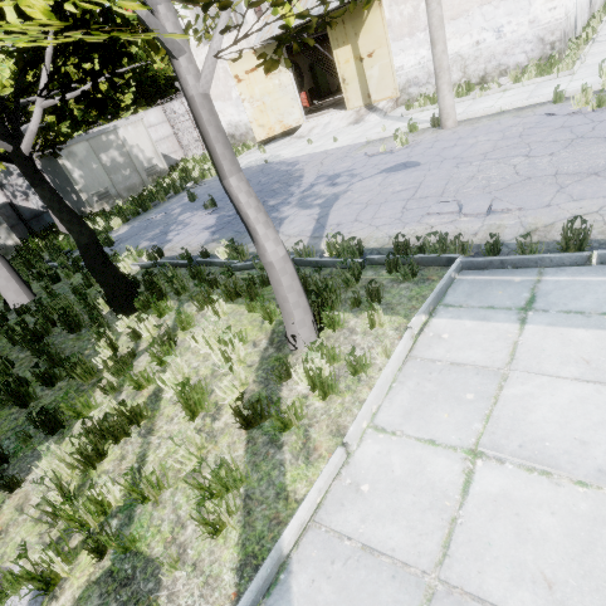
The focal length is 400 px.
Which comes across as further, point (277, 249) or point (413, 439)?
point (277, 249)

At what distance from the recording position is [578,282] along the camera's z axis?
14.5 ft

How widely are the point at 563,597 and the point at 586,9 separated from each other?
26.5 metres

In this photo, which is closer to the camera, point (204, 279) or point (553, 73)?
point (204, 279)

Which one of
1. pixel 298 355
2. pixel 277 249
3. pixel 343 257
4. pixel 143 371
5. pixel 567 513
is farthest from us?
pixel 343 257

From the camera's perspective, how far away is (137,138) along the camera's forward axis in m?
22.9

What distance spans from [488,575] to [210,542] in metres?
2.10

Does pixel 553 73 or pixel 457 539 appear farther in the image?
pixel 553 73

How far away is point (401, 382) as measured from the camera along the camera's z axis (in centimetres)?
401

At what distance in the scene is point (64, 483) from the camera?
4418 millimetres

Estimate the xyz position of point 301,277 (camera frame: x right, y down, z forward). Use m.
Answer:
(-0.02, -0.38, 6.35)

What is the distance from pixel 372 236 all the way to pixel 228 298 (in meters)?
2.83

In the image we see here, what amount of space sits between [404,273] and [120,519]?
4.40 m

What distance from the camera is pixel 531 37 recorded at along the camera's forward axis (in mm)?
15322

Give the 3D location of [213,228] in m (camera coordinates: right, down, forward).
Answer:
(-2.54, -2.09, 11.73)

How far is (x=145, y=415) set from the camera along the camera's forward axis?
4921mm

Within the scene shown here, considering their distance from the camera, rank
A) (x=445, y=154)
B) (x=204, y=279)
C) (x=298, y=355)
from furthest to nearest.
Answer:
(x=445, y=154)
(x=204, y=279)
(x=298, y=355)

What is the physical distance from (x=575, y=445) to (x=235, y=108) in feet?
84.4

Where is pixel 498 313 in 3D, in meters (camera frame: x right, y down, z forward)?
(2.18, 0.13, 4.42)

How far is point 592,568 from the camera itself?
2197mm

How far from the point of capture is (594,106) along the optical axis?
30.8ft

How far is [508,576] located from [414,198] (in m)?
7.27

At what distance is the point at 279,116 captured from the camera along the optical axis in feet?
72.3
